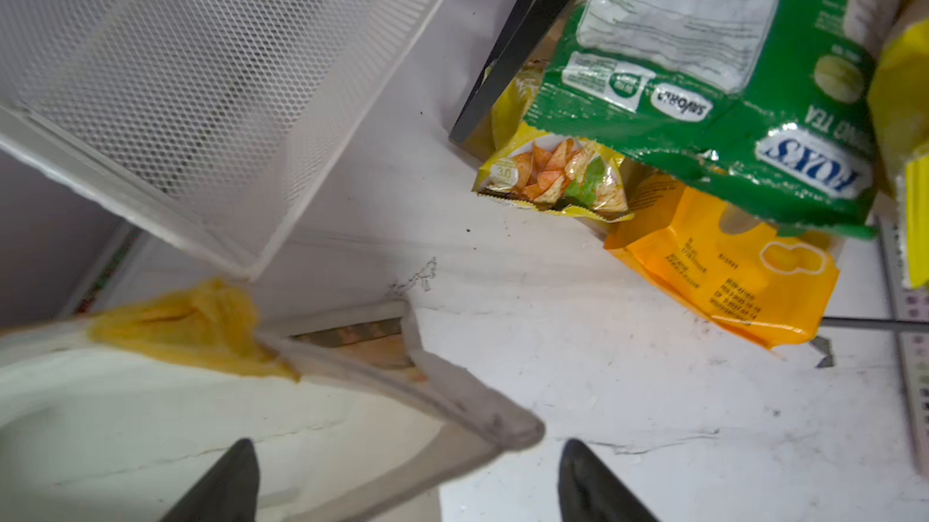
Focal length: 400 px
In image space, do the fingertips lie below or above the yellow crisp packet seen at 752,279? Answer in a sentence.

The fingertips appear below the yellow crisp packet seen at 752,279 in the photo.

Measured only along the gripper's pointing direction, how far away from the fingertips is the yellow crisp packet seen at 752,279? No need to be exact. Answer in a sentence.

Along the tool axis, the yellow crisp packet seen at 752,279 sits beyond the tool tip by 7 in.

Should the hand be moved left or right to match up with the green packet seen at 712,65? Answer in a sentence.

Aligning the TCP with the green packet seen at 712,65 requires a shift to the right.

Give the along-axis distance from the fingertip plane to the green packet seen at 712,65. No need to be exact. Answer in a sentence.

The axial distance from the jaws to the green packet seen at 712,65 is 3 in.

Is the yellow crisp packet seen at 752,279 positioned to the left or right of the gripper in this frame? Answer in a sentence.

The yellow crisp packet seen at 752,279 is positioned to the gripper's right.

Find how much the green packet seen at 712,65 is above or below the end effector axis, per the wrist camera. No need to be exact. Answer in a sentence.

The up/down offset of the green packet seen at 712,65 from the tool axis, in the end effector's frame, is 3 in up.

